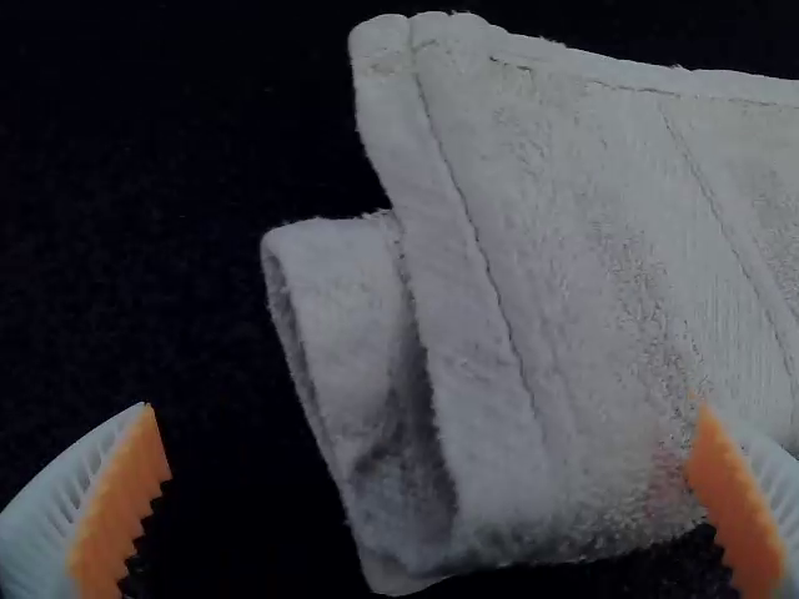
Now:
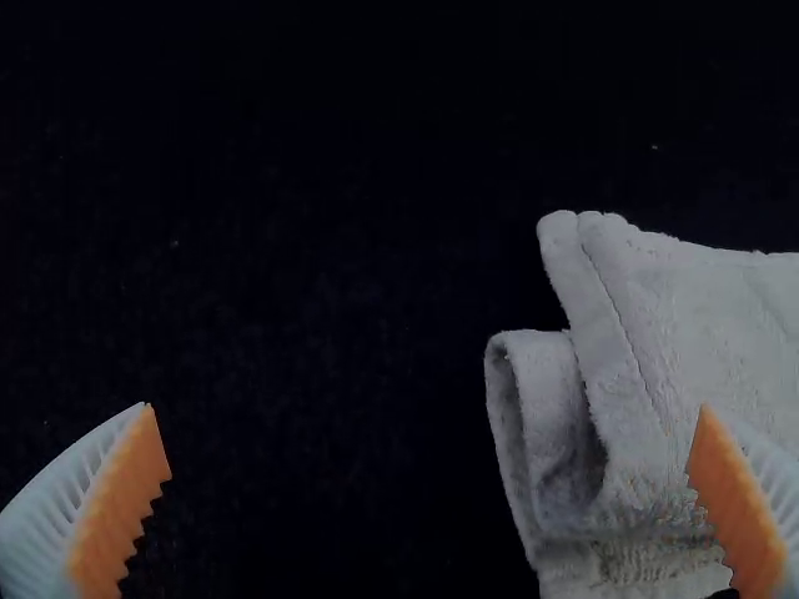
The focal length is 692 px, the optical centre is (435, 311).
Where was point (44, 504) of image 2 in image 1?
on the gripper
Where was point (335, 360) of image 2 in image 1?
[103, 265]
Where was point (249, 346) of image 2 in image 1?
[21, 263]
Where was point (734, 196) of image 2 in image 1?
[621, 24]
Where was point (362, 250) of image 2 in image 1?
[141, 134]
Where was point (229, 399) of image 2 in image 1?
[3, 327]
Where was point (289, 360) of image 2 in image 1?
[58, 272]
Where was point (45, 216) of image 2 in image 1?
out of view
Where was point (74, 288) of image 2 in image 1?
out of view
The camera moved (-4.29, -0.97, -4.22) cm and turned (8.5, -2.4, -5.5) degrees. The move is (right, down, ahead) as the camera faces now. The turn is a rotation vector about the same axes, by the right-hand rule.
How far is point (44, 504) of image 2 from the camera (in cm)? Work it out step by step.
Same point in image 1: it moves with the camera, so can't triangulate
Depth by eye: about 8.0 cm
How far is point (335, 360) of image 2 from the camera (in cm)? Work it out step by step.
Same point in image 1: (103, 265)
Lens distortion: too large to triangulate
Depth by eye: about 18.8 cm
